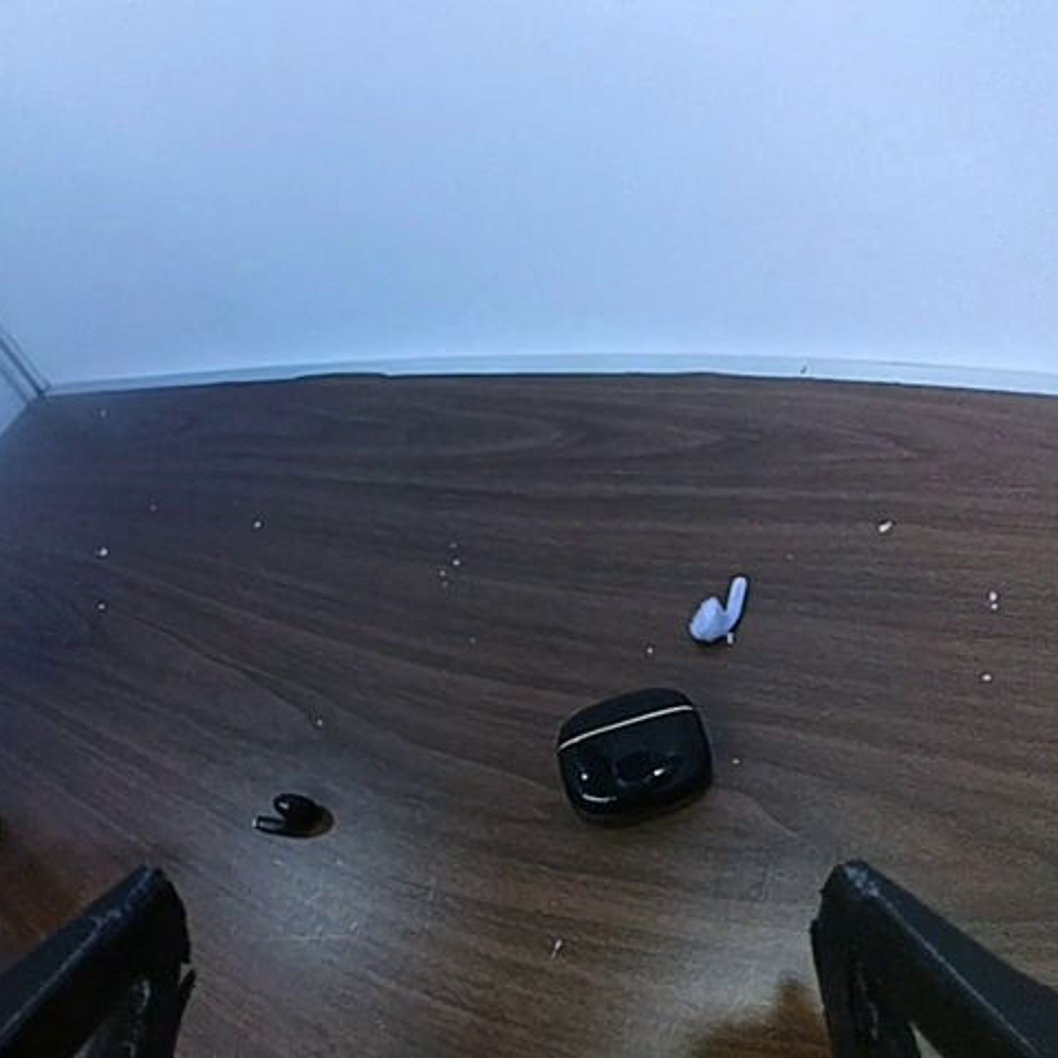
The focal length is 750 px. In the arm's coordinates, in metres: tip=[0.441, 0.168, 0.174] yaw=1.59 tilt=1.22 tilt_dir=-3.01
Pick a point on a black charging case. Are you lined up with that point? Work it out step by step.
Black charging case: pixel (635, 754)
Going straight down, the gripper lands at: (662, 1026)
Gap right in the image ≈ 0.004 m
Gap up in the image ≈ 0.091 m
Image right, in the arm's axes = (cos(yaw), sin(yaw)) = (cos(1.59), sin(1.59)) = (-0.019, 1.000)
Image up, in the arm's axes = (-sin(yaw), cos(yaw)) = (-1.000, -0.019)
Move = gap right × image right + gap up × image up = 0.004 × (-0.019, 1.000) + 0.091 × (-1.000, -0.019) = (-0.091, 0.002) m
Goal = tip + move = (0.441, 0.168) + (-0.091, 0.002) = (0.350, 0.170) m
Distance to move = √((-0.091)² + 0.002²) = 0.091 m
Lined up (within 0.02 m)? 0.091 ≥ 0.02, so no
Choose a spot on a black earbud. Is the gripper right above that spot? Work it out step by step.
Black earbud: pixel (300, 816)
Going straight down, the gripper lands at: (662, 1026)
Gap right in the image ≈ -0.136 m
Gap up in the image ≈ 0.092 m
Image right, in the arm's axes = (cos(yaw), sin(yaw)) = (cos(1.59), sin(1.59)) = (-0.019, 1.000)
Image up, in the arm's axes = (-sin(yaw), cos(yaw)) = (-1.000, -0.019)
Move = gap right × image right + gap up × image up = -0.136 × (-0.019, 1.000) + 0.092 × (-1.000, -0.019) = (-0.089, -0.138) m
Goal = tip + move = (0.441, 0.168) + (-0.089, -0.138) = (0.352, 0.030) m
Distance to move = √((-0.089)² + (-0.138)²) = 0.164 m
Lined up (within 0.02 m)? 0.164 ≥ 0.02, so no
